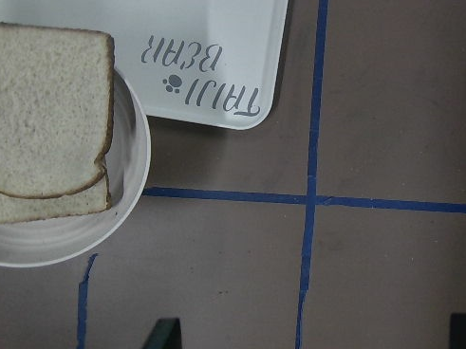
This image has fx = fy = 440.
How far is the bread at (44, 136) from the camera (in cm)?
31.3
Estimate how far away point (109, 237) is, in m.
0.483
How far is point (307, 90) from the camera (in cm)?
47.8
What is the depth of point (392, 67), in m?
0.478
